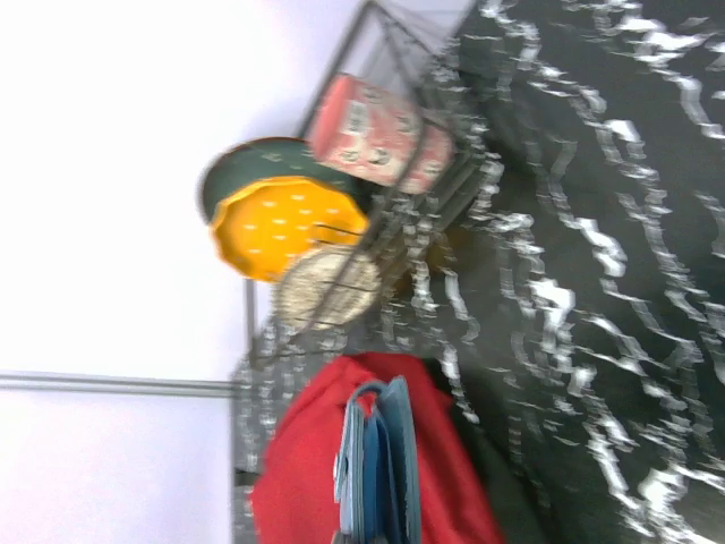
* **camera depth of the spot at pixel (634, 40):** 27.3cm
* **the spot at pixel (634, 40) → the spot at pixel (61, 401) length:** 99.7cm
* **Euclidean the spot at pixel (142, 409)–the spot at pixel (130, 375):** 7.2cm
* **nearer item, the spot at pixel (179, 376) vs the spot at pixel (521, 525):** the spot at pixel (521, 525)
* **Distance (the spot at pixel (179, 376), the spot at pixel (178, 408)):** 6.4cm
